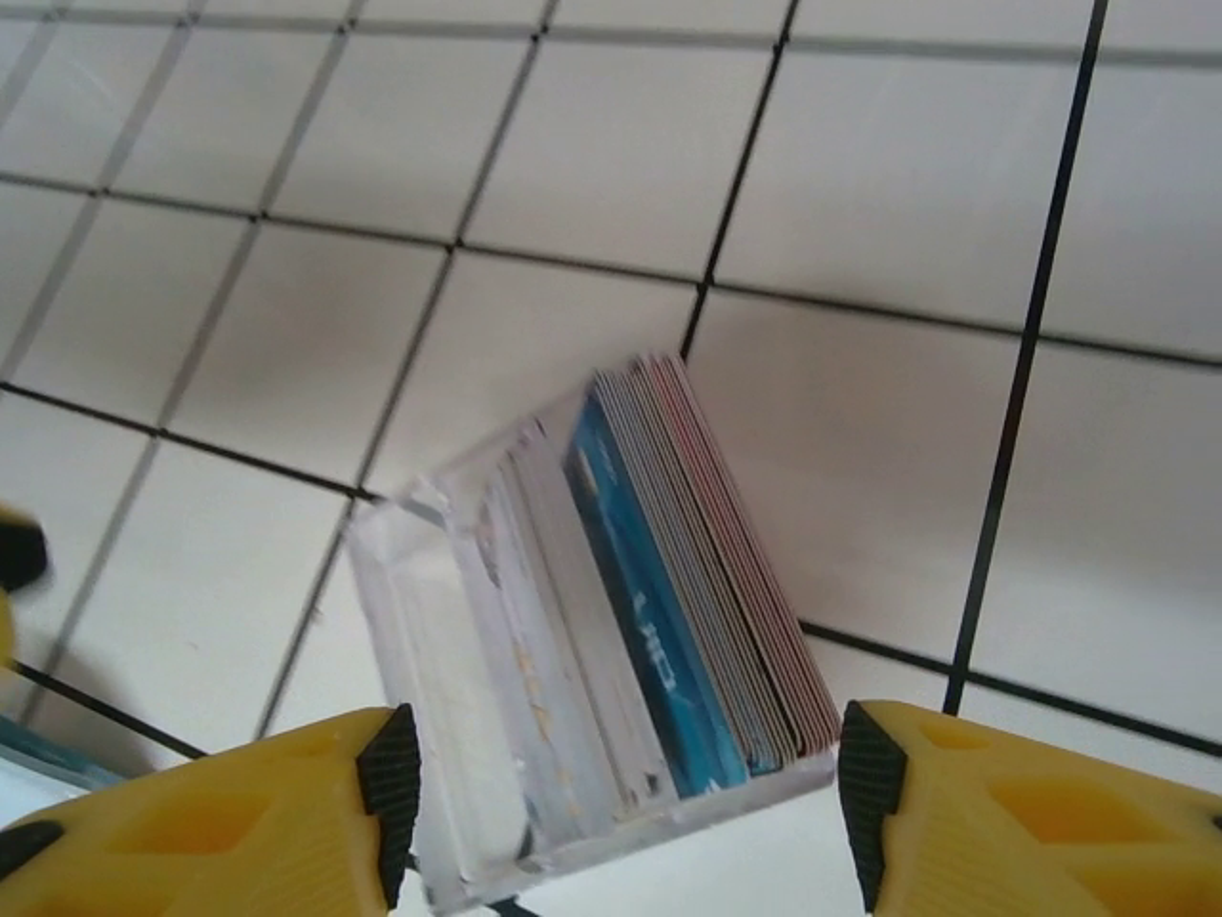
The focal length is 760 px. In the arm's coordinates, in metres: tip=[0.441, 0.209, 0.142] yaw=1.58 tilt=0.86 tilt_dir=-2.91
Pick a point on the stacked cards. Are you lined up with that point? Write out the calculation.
Stacked cards: at (669, 593)
Going straight down, the gripper lands at: (699, 747)
Offset right in the image: about -0.004 m
Offset up in the image: about 0.029 m
Image right, in the arm's axes = (cos(yaw), sin(yaw)) = (cos(1.58), sin(1.58)) = (-0.009, 1.000)
Image up, in the arm's axes = (-sin(yaw), cos(yaw)) = (-1.000, -0.009)
Move = offset right * image right + offset up * image up = -0.004 * (-0.009, 1.000) + 0.029 * (-1.000, -0.009) = (-0.029, -0.004) m
New position = tip + move = (0.441, 0.209) + (-0.029, -0.004) = (0.412, 0.205) m
Length of the move = sqrt((-0.029)^2 + (-0.004)^2) = 0.029 m
Lined up (within 0.02 m)? 0.029 >= 0.02, so no
